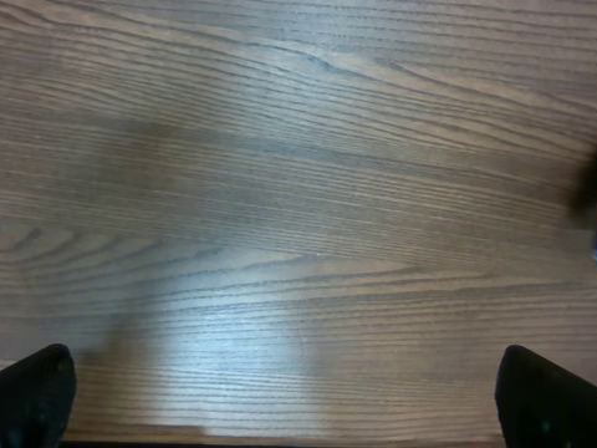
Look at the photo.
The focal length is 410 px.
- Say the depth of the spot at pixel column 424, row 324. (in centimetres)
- ~39.0 cm.
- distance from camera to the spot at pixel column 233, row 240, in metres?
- ~0.333 m.
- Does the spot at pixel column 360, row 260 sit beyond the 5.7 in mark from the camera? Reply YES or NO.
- YES.
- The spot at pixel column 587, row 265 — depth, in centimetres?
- ~40.3 cm.
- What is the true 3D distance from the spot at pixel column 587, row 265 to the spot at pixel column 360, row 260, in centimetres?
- ~23.2 cm.
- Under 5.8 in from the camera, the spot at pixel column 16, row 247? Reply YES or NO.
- NO.
